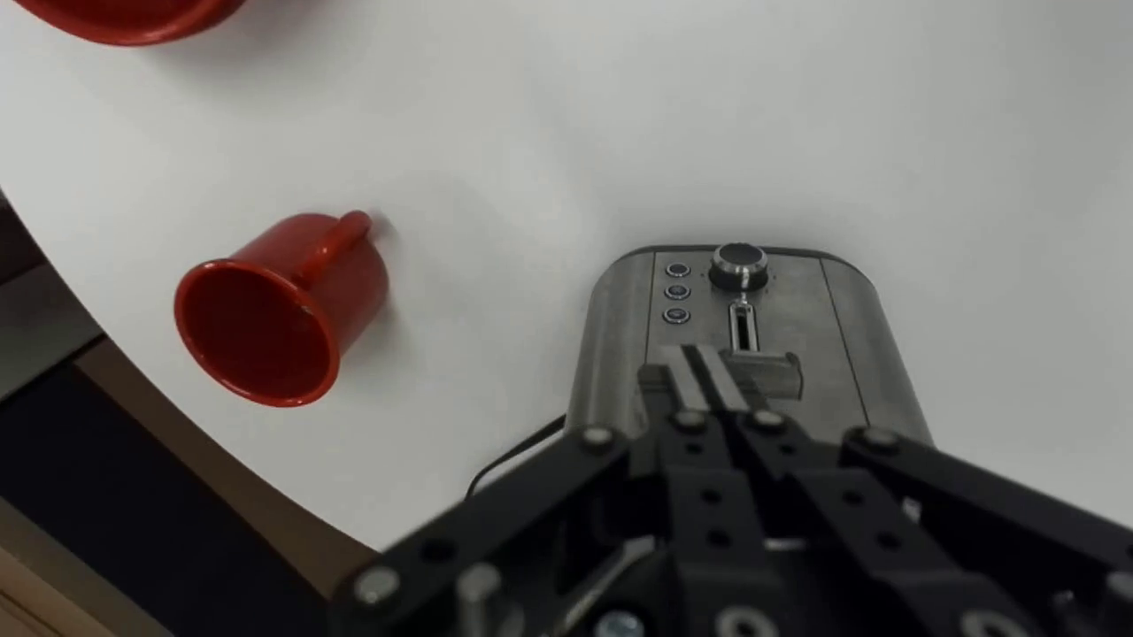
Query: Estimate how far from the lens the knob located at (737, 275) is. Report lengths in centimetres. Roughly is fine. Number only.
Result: 30
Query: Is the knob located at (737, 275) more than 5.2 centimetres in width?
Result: no
